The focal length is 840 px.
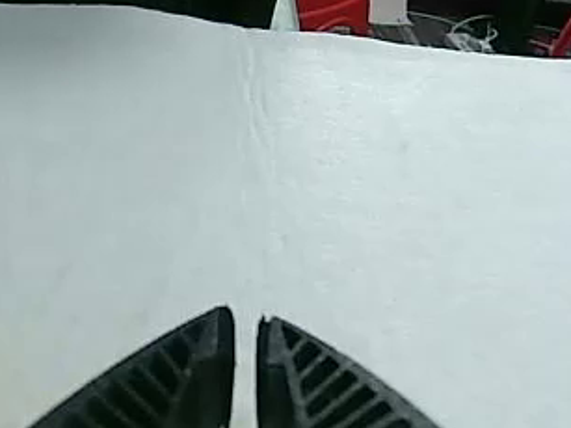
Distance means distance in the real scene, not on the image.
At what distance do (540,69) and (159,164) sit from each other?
0.806ft

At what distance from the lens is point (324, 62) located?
44.3 cm

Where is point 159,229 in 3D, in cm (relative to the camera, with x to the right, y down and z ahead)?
(-4.8, 0.6, 31.6)

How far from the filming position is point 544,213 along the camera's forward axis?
369 mm

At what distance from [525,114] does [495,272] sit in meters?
0.136

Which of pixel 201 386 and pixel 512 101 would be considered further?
pixel 512 101

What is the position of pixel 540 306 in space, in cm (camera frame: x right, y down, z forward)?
(9.7, 3.5, 31.9)

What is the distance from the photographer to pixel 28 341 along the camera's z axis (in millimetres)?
263

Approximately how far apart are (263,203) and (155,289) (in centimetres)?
6.8

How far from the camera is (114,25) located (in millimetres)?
432

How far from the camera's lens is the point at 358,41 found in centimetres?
46.7

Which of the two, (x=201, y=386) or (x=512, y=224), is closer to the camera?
(x=201, y=386)

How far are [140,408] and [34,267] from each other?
0.191 meters

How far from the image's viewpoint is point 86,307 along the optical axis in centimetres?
27.8

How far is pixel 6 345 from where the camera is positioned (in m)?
0.261

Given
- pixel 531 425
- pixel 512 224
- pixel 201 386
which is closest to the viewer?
pixel 201 386

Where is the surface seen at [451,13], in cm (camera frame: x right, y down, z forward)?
(43.2, -52.2, 219.5)

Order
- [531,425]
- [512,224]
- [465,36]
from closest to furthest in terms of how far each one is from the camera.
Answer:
[531,425] → [512,224] → [465,36]

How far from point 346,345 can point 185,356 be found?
162 mm

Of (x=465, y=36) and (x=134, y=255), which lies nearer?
(x=134, y=255)

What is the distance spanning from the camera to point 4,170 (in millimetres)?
328

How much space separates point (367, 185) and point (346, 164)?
1.5cm

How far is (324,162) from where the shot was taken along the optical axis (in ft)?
1.216
